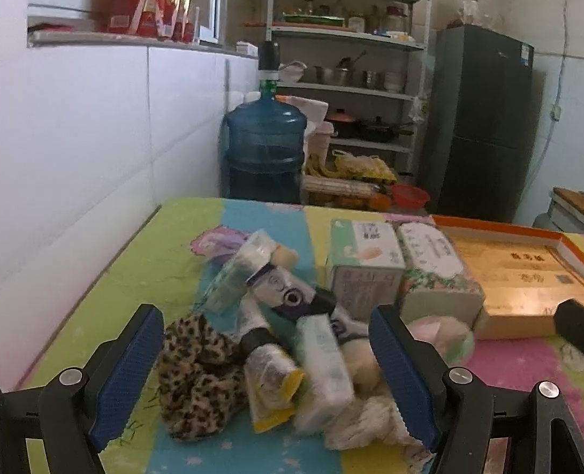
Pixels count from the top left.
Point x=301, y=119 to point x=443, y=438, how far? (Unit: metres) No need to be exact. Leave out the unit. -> 1.07
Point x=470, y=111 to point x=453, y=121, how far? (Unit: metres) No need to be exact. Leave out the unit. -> 0.14
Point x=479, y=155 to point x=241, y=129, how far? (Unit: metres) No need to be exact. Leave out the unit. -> 1.65
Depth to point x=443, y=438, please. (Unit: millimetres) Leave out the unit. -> 62
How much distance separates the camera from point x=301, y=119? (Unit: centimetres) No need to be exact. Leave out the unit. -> 104
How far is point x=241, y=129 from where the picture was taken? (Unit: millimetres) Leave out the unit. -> 1005
